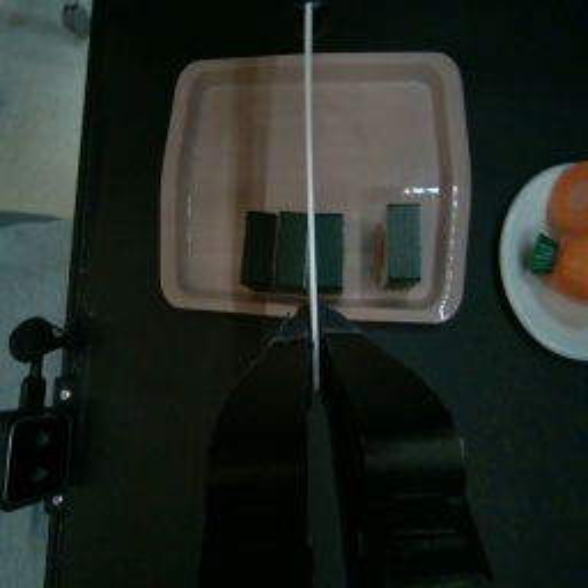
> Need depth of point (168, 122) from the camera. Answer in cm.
30.1 cm
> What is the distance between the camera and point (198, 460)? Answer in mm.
268 mm
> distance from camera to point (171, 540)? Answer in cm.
26.4 cm
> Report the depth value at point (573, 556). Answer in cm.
23.1 cm
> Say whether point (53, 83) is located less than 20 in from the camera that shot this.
no
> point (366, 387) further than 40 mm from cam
yes
